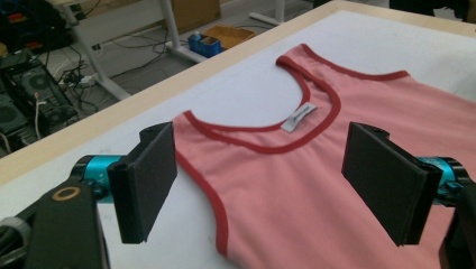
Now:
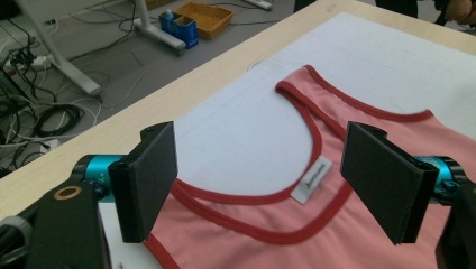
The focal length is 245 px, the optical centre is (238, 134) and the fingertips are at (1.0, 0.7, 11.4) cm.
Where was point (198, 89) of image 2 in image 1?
[214, 69]
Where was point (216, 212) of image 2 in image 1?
[221, 134]
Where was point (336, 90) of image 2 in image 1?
[326, 61]
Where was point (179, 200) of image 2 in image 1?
[193, 126]
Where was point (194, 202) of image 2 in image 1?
[205, 128]
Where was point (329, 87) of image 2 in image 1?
[321, 60]
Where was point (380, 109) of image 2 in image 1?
[362, 72]
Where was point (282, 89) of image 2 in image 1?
[281, 62]
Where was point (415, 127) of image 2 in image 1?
[392, 83]
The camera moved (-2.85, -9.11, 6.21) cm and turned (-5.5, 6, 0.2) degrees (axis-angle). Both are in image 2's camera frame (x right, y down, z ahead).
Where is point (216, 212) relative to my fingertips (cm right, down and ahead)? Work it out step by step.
Same point in image 1: (221, 134)
Lens distortion: small
With the camera's turn undone = (221, 134) rotated by (5.5, -6, -0.2) degrees = (195, 110)
Parallax in y = 110 − 212 = -102 px
Pixels from centre = 110 − 134 = -24 px
Depth = (focal length × move down − pixels from centre × move ahead) / parallax = (245 × (-9.11) − (-24) × 6.21) / (-102) = (-2231.95 − (-149.04)) / (-102) = -2082.91 / (-102) = 20.4 cm
Right of the camera = (x − centre x) × depth / focal length = (216 − 238) × 20.4 / 245 = -1.8 cm
Down from the camera = (y − centre y) × depth / focal length = (212 − 134) × 20.4 / 245 = 6.5 cm
Offset = (right, down, depth) − fingertips = (-1.8, 6.5, 20.4) − (1.0, 0.7, 11.4) = (-2.8, 5.8, 9.0) cm
Between the fingers? no
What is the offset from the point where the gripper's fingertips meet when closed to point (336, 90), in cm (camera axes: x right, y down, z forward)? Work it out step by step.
Same point in image 1: (326, 61)
Lens distortion: small
With the camera's turn undone = (326, 61) rotated by (5.5, -6, -0.2) degrees = (300, 37)
Parallax in y = 37 − 90 = -53 px
Pixels from centre = 37 − 134 = -97 px
Depth = (focal length × move down − pixels from centre × move ahead) / parallax = (245 × (-9.11) − (-97) × 6.21) / (-53) = (-2231.95 − (-602.37)) / (-53) = -1629.58 / (-53) = 30.7 cm
Right of the camera = (x − centre x) × depth / focal length = (336 − 238) × 30.7 / 245 = 12.3 cm
Down from the camera = (y − centre y) × depth / focal length = (90 − 134) × 30.7 / 245 = -5.5 cm
Offset = (right, down, depth) − fingertips = (12.3, -5.5, 30.7) − (1.0, 0.7, 11.4) = (11.3, -6.2, 19.3) cm
Between the fingers? no
